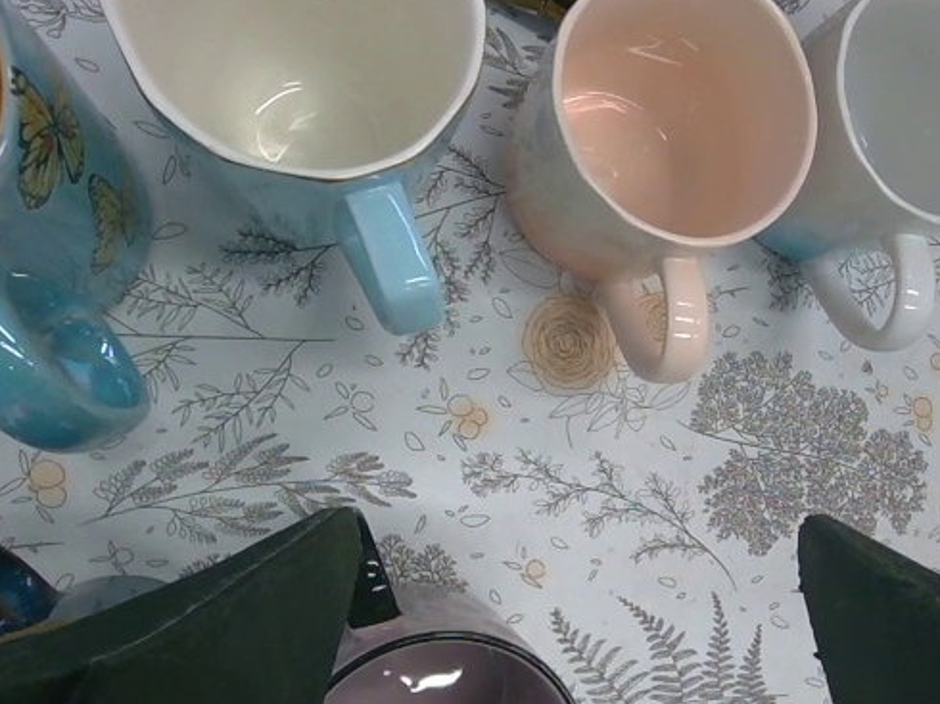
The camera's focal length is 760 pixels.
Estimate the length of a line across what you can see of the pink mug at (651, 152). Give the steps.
Actual size ≈ 8.4 cm
Edges: (532, 85), (774, 222)
Size in pixels = √((774 - 532)² + (222 - 85)²) = 278 px
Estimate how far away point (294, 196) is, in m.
0.184
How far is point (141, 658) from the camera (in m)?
0.079
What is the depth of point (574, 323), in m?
0.307
